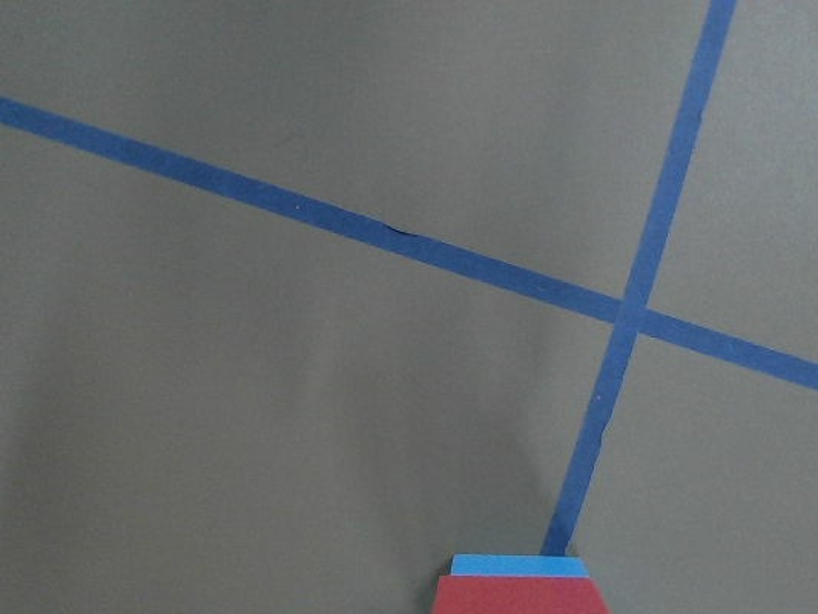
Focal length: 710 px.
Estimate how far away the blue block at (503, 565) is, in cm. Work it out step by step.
Physical span ≈ 5.0 cm
Opposite edges: (452, 564), (585, 567)
Apparent span = √((585 - 452)² + (567 - 564)²) = 133 px
Depth = focal length × physical span / apparent span = 710 × 5.0 / 133 = 26.7 cm
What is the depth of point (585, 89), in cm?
27.6
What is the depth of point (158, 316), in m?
0.27
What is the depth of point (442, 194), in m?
0.28
